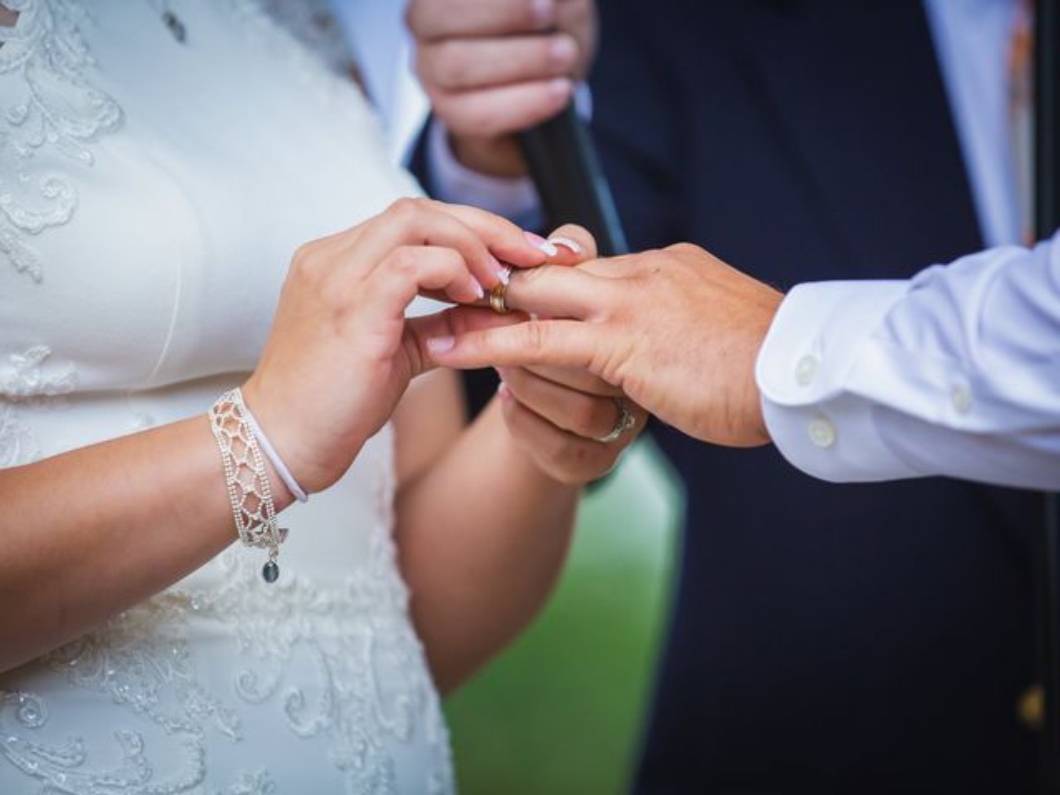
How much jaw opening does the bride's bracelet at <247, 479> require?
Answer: 20 mm
